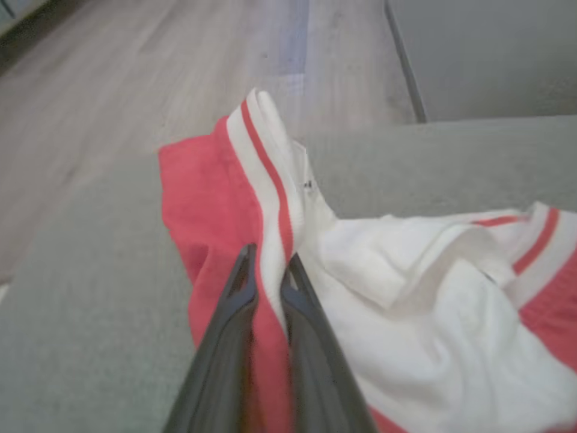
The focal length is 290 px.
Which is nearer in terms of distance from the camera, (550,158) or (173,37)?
(550,158)

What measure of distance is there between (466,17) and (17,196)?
1151mm

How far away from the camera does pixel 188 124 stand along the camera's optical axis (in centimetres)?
90.0

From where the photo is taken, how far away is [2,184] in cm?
83.5

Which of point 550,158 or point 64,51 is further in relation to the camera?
point 64,51

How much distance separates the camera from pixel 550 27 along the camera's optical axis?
13.14 inches

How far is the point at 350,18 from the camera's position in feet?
3.92

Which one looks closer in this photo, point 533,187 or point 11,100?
point 533,187

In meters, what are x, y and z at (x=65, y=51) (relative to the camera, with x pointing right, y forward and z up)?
(-1.126, 1.398, 0.838)

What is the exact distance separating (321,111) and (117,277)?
0.80m

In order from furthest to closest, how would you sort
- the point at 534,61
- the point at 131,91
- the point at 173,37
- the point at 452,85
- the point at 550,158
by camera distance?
the point at 173,37 → the point at 131,91 → the point at 452,85 → the point at 534,61 → the point at 550,158

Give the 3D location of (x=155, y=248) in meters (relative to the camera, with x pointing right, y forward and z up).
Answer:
(-0.079, 0.167, -0.019)

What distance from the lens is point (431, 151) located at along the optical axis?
0.633 feet

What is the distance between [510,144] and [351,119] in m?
0.67

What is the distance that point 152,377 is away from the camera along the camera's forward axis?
0.12 metres

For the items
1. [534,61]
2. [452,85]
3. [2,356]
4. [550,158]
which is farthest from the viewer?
[452,85]

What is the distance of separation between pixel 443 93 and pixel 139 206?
0.52 metres

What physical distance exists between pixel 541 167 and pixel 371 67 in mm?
921

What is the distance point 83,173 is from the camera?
0.82 meters

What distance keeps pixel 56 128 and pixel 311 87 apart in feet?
2.96

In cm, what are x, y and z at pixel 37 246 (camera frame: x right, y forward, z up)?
(-18.0, 19.4, -2.2)

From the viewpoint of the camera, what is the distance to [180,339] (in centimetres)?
13.0

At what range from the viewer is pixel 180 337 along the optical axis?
13.1cm
